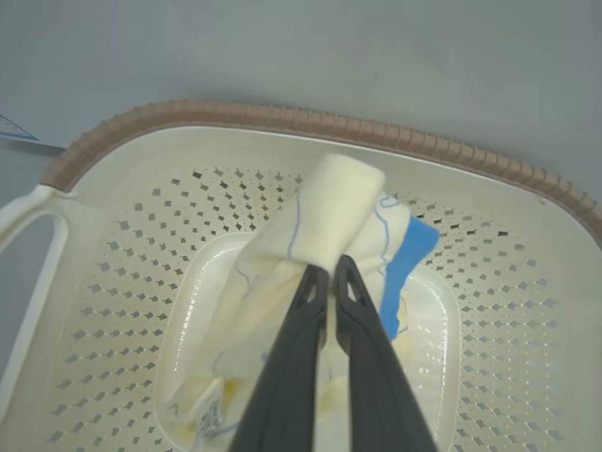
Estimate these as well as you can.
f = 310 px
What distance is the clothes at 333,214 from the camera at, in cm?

~10 cm

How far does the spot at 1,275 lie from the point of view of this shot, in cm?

~28 cm

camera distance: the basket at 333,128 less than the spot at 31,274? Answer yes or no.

Yes

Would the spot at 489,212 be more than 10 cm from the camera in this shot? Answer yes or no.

Yes

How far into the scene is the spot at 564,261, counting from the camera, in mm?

~144 mm

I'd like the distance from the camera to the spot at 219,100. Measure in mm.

~160 mm

